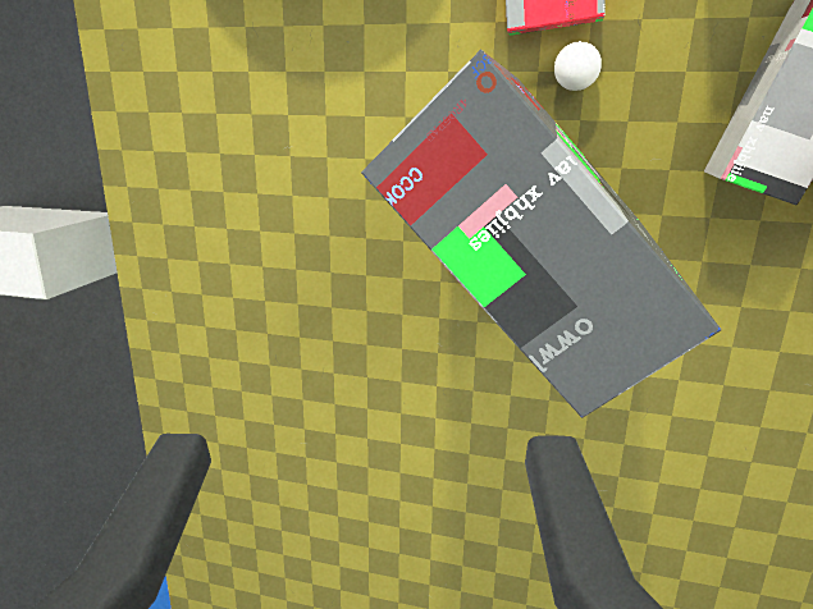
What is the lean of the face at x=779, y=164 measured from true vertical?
90°
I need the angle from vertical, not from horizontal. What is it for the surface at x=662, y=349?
90°
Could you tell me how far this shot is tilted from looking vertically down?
23°
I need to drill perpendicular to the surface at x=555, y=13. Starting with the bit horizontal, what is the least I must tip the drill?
90°
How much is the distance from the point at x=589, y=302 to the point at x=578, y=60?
19 cm
